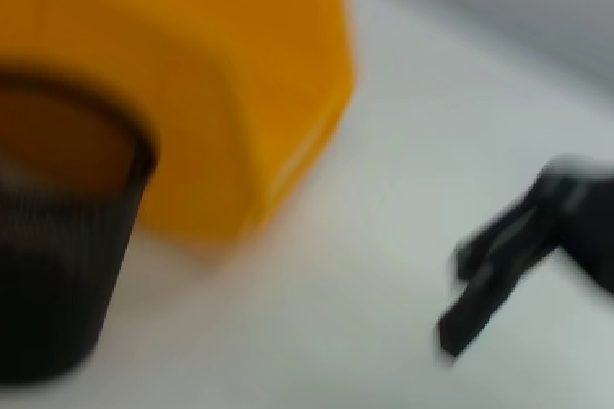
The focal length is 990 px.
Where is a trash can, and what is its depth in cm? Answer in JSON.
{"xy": [30, 196], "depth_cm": 32.4}
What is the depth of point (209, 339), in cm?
43.5
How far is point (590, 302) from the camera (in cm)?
54.9
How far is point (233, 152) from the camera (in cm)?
43.7
